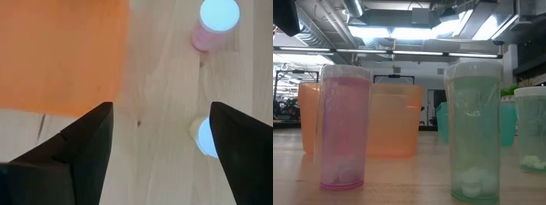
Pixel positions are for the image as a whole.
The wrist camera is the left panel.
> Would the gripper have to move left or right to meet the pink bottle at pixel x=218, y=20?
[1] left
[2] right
[2]
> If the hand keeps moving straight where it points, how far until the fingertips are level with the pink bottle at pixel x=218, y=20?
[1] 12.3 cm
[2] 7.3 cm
[2]
